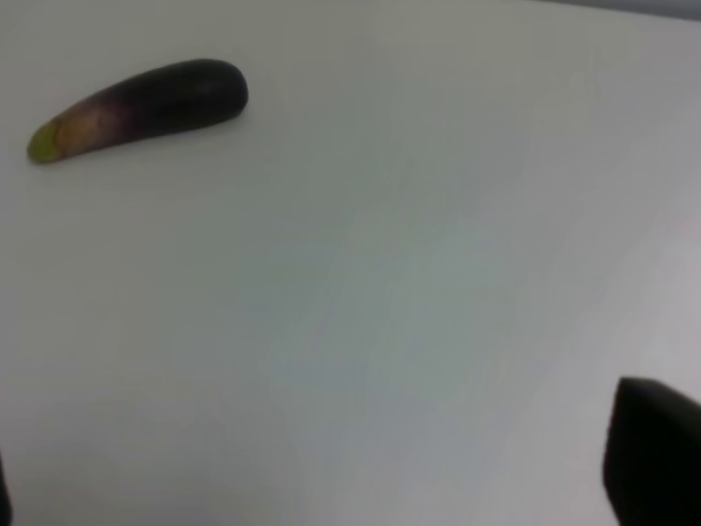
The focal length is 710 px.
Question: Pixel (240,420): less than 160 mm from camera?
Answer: Nope

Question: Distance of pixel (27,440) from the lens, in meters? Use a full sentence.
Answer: The estimated depth of pixel (27,440) from the camera is 0.261 m.

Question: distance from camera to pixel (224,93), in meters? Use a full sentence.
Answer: From the viewpoint of this photo, pixel (224,93) is 0.347 m away.

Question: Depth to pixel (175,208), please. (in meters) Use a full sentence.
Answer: Looking through the camera, pixel (175,208) is about 0.329 m away.

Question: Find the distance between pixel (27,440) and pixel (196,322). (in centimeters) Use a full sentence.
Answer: The direct distance between pixel (27,440) and pixel (196,322) works out to 7.5 cm.

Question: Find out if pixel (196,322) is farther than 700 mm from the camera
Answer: Nope

